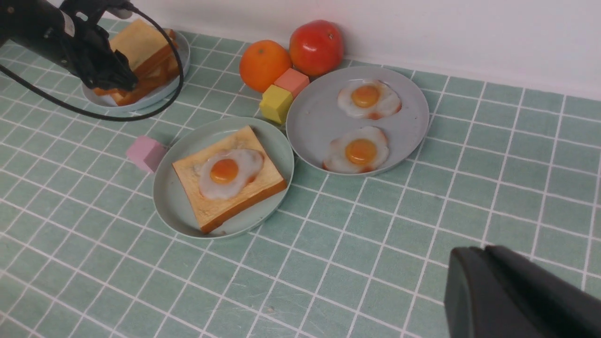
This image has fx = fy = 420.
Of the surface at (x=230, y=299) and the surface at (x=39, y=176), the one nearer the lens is the surface at (x=230, y=299).
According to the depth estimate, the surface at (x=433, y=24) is 21.9 inches from the camera.
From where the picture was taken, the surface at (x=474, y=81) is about 23.1 inches away.
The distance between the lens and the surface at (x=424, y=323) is 16.6 inches.
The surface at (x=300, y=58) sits 23.8 inches from the camera.
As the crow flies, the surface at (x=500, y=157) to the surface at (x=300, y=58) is 11.7 inches.
